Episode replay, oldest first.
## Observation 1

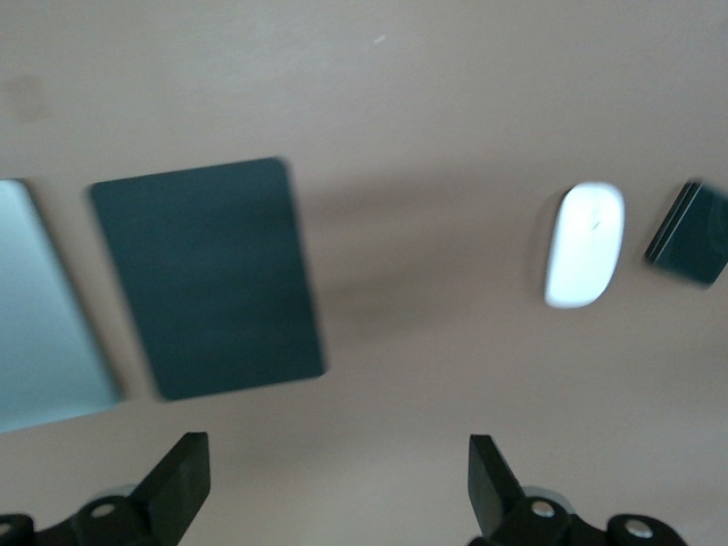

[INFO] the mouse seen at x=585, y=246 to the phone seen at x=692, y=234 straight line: 11.1 centimeters
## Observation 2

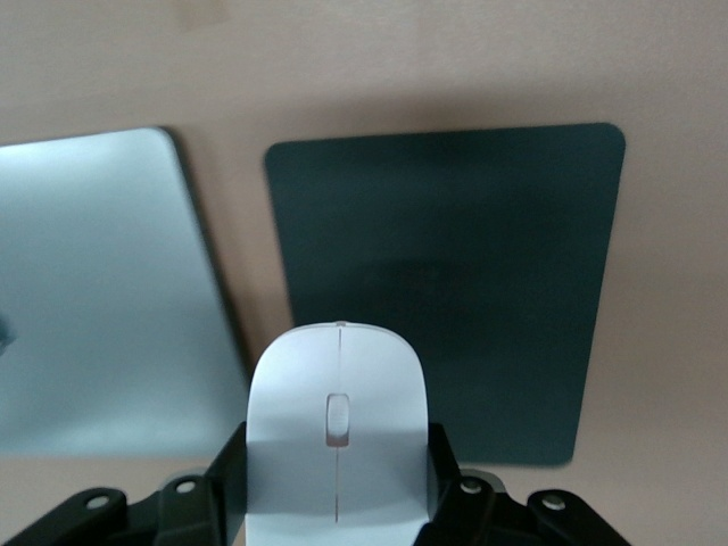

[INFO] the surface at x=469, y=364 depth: 25.0 centimeters
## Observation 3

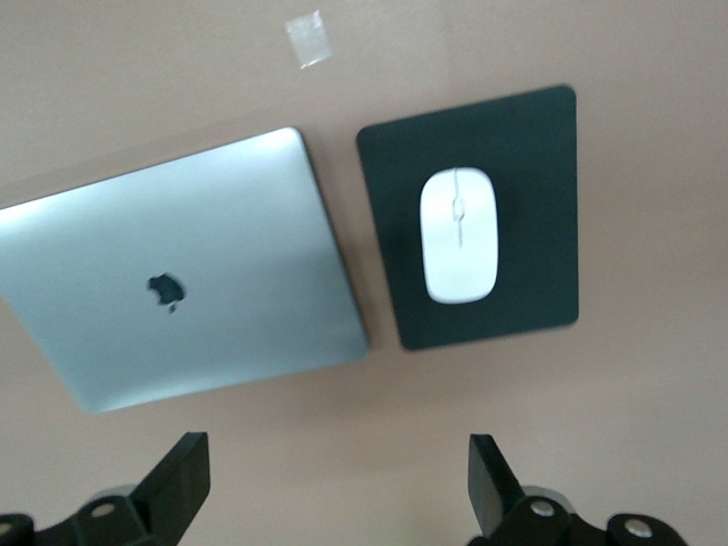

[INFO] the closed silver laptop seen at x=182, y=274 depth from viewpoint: 37.2 centimeters
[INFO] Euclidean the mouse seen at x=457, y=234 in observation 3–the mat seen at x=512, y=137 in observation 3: 8.3 centimeters
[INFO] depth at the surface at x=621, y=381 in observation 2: 24.5 centimeters
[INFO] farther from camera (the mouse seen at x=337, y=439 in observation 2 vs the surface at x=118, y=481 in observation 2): the surface at x=118, y=481 in observation 2
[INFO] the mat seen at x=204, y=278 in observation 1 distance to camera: 38.2 centimeters
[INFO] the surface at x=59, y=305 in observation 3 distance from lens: 38.9 centimeters
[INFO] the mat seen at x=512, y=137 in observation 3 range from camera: 33.0 centimeters
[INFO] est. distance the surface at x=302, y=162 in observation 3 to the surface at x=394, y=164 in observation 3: 7.1 centimeters
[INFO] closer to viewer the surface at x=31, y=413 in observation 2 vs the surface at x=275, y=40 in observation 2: the surface at x=275, y=40 in observation 2
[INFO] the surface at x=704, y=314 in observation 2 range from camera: 22.1 centimeters
